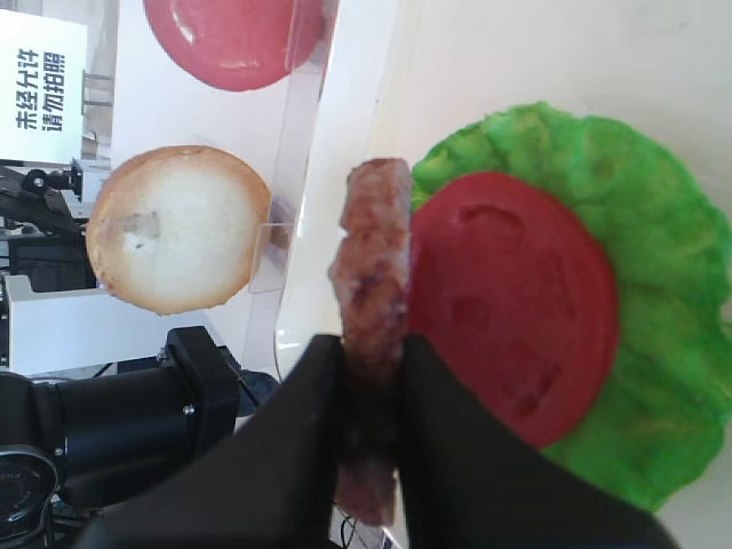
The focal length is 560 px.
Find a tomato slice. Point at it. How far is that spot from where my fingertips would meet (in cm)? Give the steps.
Where the fingertips would meet: pixel (367, 370), depth ≈ 12.2 cm
Tomato slice: pixel (515, 302), depth ≈ 15.6 cm
Forward = object depth - fingertip depth = 15.6 - 12.2 = 3.4 cm
Right of the fingertips ≈ 4.1 cm
Down from the fingertips ≈ -1.2 cm
Distance = √(forward² + right² + down²) = √(3.4² + 4.1² + (-1.2)²) = 5.5 cm
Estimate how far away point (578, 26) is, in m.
0.17
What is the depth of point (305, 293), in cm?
28.1
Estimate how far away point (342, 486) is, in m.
0.12
